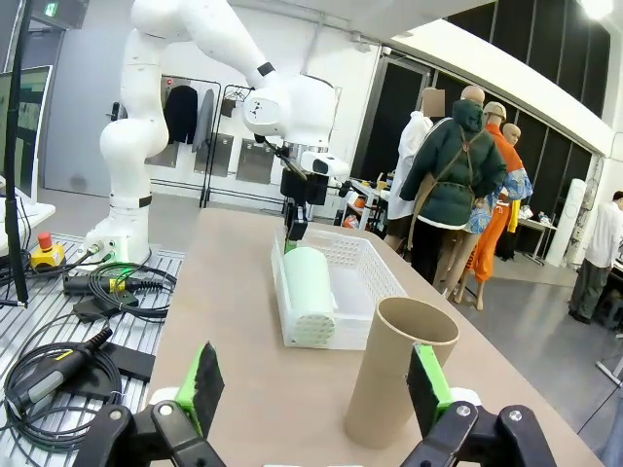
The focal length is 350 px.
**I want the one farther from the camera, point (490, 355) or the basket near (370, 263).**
That's the basket near (370, 263).

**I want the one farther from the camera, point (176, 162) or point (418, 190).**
That's point (176, 162).

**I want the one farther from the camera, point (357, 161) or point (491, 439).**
That's point (357, 161).

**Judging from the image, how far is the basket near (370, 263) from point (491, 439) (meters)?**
roughly 0.64 metres

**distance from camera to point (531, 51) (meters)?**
3.85 metres or so.

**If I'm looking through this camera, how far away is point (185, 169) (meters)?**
Close to 3.88 metres.

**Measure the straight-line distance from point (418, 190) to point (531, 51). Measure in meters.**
roughly 3.90 metres

